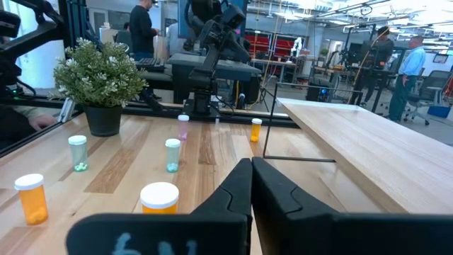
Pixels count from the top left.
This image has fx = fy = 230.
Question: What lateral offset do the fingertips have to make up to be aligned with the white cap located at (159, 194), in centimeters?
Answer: Maybe 9.4cm to the left.

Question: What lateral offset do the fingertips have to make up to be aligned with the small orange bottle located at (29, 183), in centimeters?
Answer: Maybe 25.1cm to the left.

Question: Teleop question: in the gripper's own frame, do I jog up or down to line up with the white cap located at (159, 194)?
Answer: The gripper should go down.

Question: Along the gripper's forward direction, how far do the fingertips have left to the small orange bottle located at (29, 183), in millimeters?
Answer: About 136mm along the axis.

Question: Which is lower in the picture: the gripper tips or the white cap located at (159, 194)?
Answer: In the picture, the white cap located at (159, 194) appears lower than the gripper tips.

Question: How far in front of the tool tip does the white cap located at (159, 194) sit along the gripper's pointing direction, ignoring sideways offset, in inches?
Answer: Around 5.2in forward.

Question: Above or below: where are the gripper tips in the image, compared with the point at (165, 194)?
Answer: The gripper tips appear above the point at (165, 194) in the image.

